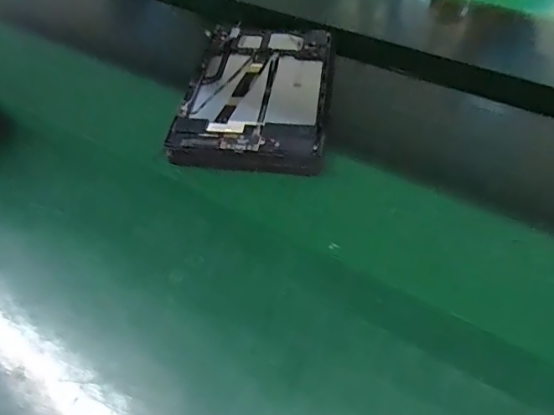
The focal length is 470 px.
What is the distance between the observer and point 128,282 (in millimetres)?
382

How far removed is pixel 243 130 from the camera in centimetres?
47.0

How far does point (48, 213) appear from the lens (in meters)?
0.432

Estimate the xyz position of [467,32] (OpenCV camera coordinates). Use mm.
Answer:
(461, -425, 1143)

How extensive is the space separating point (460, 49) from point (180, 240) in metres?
1.024

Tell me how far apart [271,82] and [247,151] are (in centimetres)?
12.1

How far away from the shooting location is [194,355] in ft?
1.095

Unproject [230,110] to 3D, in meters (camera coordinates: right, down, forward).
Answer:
(-0.049, -0.103, 0.500)

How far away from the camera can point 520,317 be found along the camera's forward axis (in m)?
0.346

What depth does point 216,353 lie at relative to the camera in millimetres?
334

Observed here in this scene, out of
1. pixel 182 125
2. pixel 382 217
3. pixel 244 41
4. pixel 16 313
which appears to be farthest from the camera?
pixel 244 41

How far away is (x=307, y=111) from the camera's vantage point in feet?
1.588

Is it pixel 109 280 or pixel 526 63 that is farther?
pixel 526 63

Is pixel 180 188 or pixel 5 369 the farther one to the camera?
pixel 180 188

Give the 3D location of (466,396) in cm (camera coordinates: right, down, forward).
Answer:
(12.5, 12.5, 31.2)

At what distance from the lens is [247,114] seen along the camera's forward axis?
1.613ft

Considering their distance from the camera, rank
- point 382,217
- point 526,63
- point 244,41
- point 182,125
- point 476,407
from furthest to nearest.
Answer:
point 526,63 → point 244,41 → point 182,125 → point 382,217 → point 476,407

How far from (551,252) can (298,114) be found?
26.1 centimetres

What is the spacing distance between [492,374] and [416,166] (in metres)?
0.354

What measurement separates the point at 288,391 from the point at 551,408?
168 mm

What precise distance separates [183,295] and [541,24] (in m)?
1.087

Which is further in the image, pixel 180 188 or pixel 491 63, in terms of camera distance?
pixel 491 63

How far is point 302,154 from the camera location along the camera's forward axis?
0.445 meters
